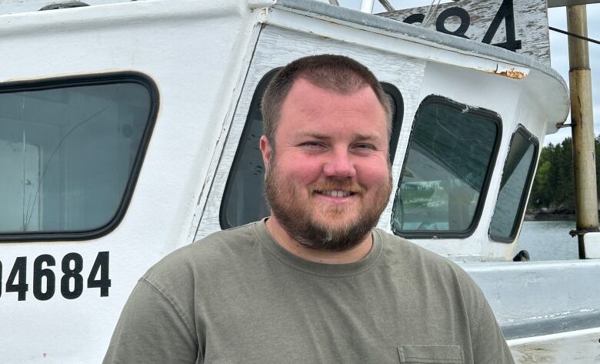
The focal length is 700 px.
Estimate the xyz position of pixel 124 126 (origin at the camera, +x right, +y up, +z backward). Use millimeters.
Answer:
(-697, 220, -2795)

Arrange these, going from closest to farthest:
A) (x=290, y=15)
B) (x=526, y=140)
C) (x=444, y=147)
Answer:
(x=290, y=15), (x=444, y=147), (x=526, y=140)

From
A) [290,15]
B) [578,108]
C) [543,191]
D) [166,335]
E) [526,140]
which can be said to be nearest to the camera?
[166,335]

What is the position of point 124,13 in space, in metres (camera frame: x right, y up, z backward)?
(-0.68, 0.65, -2.73)

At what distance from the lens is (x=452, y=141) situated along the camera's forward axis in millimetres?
3479

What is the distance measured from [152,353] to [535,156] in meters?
3.72

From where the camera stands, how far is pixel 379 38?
2959 mm

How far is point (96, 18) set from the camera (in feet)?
9.04

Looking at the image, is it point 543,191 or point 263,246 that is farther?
point 543,191

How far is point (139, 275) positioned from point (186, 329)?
1.29 meters

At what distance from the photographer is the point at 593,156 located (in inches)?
195

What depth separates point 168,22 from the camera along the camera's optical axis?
2.76 m

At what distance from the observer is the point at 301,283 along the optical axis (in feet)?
4.88

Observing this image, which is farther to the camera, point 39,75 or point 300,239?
point 39,75

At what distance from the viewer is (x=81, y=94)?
2.82 meters

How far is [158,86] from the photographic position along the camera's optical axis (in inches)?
109

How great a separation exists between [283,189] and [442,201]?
6.98 feet

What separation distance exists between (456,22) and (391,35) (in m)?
1.25

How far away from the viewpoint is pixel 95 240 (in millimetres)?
2707

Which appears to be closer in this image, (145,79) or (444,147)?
(145,79)

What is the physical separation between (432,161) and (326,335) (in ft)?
6.81

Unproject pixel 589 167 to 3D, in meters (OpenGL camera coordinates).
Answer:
(2.03, 0.10, -4.93)

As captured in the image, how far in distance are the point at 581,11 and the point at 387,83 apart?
9.59 feet
